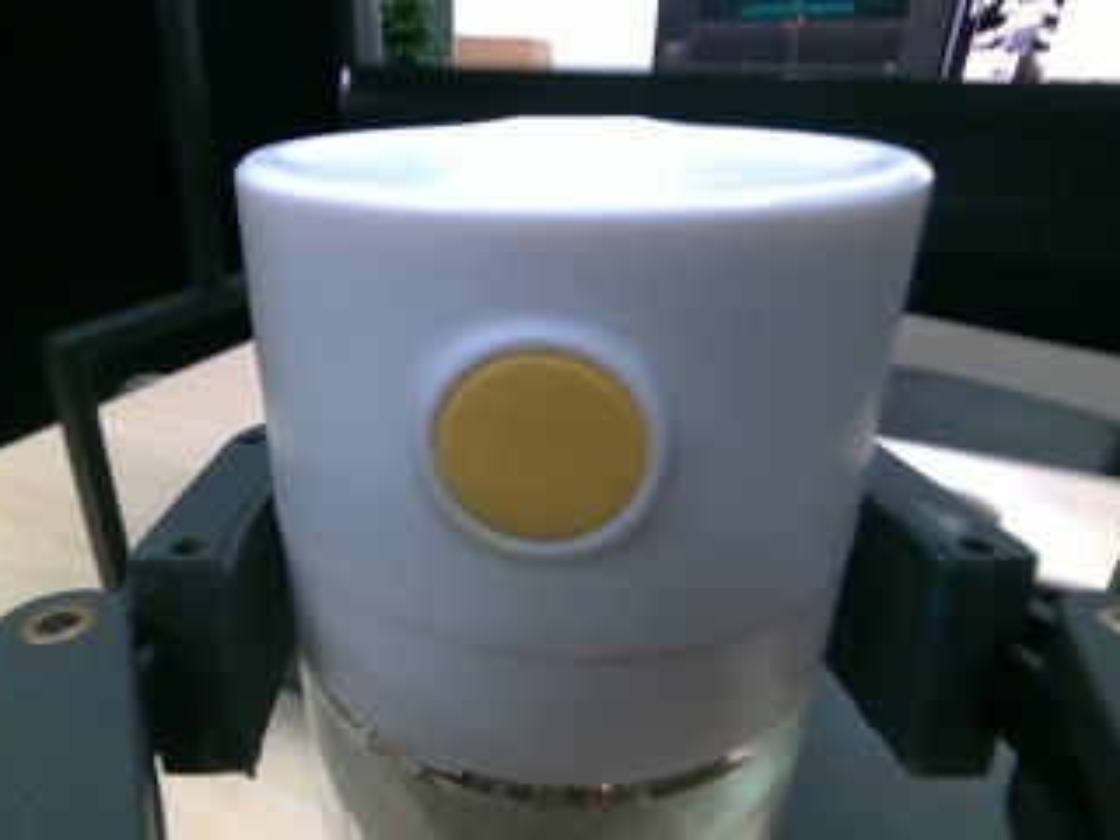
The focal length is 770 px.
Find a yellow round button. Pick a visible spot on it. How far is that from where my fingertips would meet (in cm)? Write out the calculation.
Where the fingertips would meet: pixel (536, 464), depth ~ 11.2 cm
Yellow round button: pixel (540, 446), depth ~ 5.7 cm
Ahead = object depth - fingertip depth = 5.7 - 11.2 = -5.5 cm
Right of the fingertips ~ -0.4 cm
Down from the fingertips ~ -0.5 cm
Straight-line distance = sqrt(ahead**2 + right**2 + down**2) = sqrt((-5.5)**2 + (-0.4)**2 + (-0.5)**2) = 5.5 cm
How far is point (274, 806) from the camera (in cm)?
27.4
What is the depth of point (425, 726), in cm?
7.0
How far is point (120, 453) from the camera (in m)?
0.529
